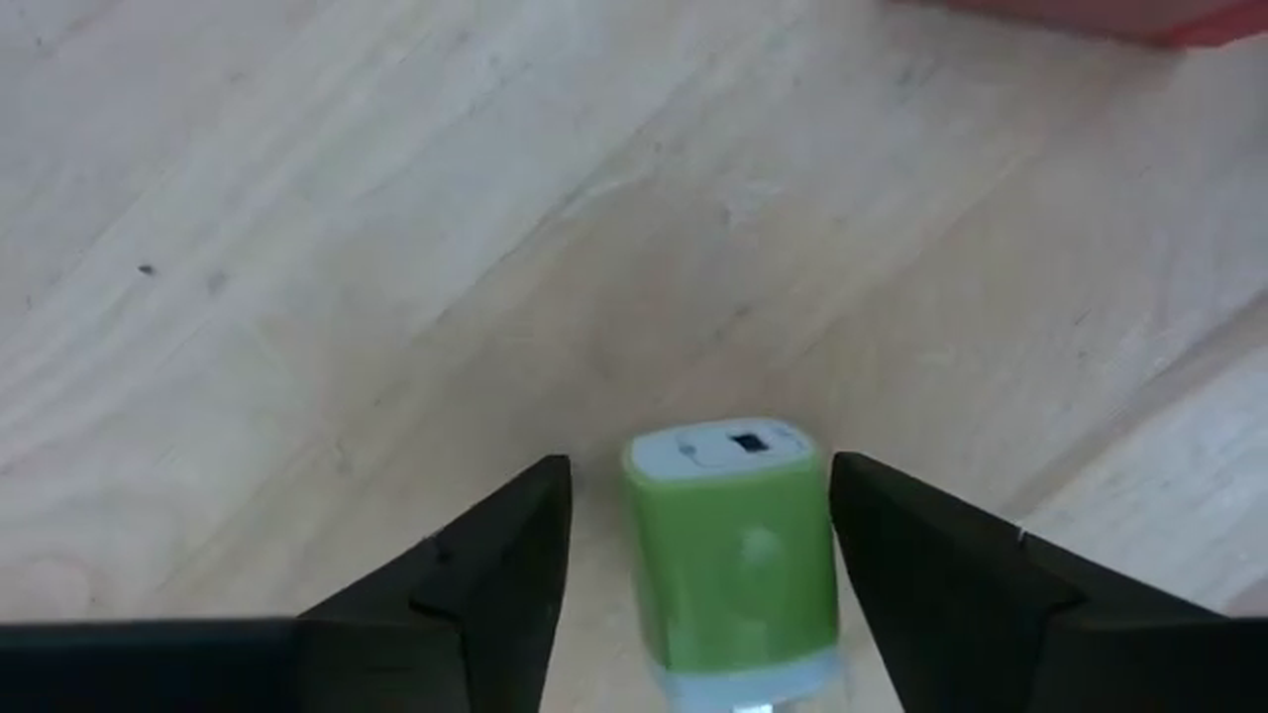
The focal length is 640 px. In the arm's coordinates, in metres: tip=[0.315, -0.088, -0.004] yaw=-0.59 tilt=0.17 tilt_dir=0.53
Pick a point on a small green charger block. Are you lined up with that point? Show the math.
Small green charger block: pixel (724, 476)
Where the gripper would land: (698, 475)
Gap right in the picture ≈ -0.001 m
Gap up in the picture ≈ 0.009 m
Picture right, in the arm's axes = (cos(yaw), sin(yaw)) = (cos(-0.59), sin(-0.59)) = (0.831, -0.556)
Picture up, in the arm's axes = (-sin(yaw), cos(yaw)) = (0.556, 0.831)
Move = gap right × picture right + gap up × picture up = -0.001 × (0.831, -0.556) + 0.009 × (0.556, 0.831) = (0.004, 0.008) m
Goal = tip + move = (0.315, -0.088) + (0.004, 0.008) = (0.319, -0.080) m
Length of the move = √(0.004² + 0.008²) = 0.009 m
Lined up (within 0.02 m)? 0.009 < 0.02, so yes
